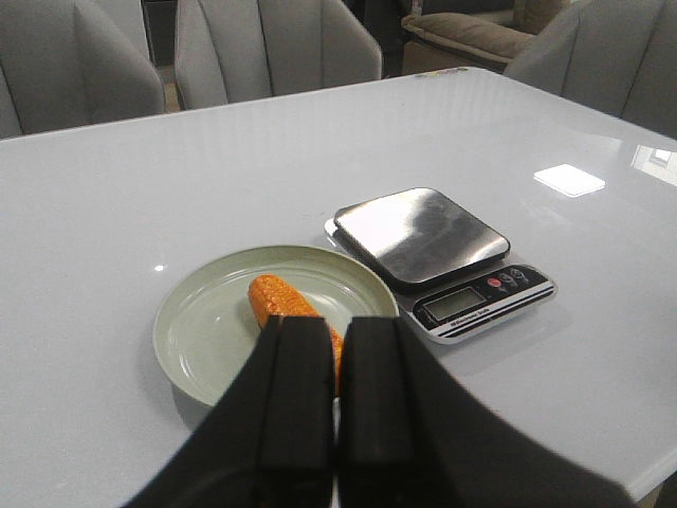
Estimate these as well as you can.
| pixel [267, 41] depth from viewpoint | 1217 mm |
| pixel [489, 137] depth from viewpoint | 823 mm |
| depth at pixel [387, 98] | 964 mm |
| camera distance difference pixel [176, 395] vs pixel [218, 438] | 314 mm |
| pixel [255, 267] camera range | 500 mm |
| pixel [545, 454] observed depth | 69 mm |
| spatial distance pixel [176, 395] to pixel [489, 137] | 625 mm |
